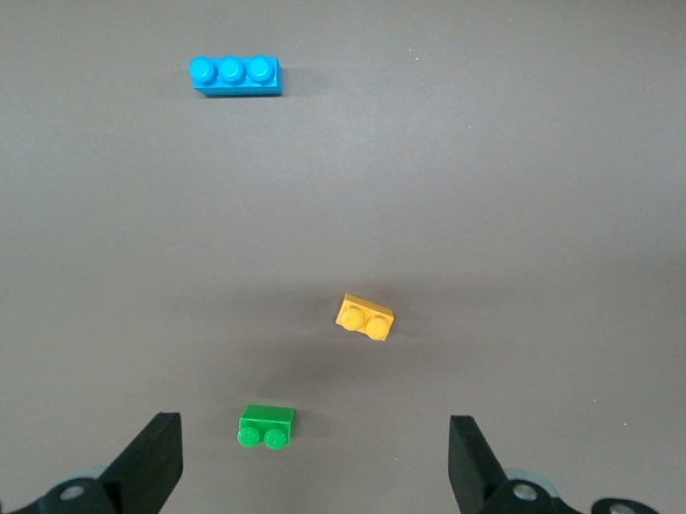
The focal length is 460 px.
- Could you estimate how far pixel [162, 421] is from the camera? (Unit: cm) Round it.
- 15 cm
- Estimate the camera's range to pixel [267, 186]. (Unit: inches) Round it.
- 22 in
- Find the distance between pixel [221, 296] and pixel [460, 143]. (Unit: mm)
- 346 mm
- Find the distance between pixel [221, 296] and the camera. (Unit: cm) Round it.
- 57 cm
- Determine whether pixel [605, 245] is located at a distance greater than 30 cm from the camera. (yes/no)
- yes
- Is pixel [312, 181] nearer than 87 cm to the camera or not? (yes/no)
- yes
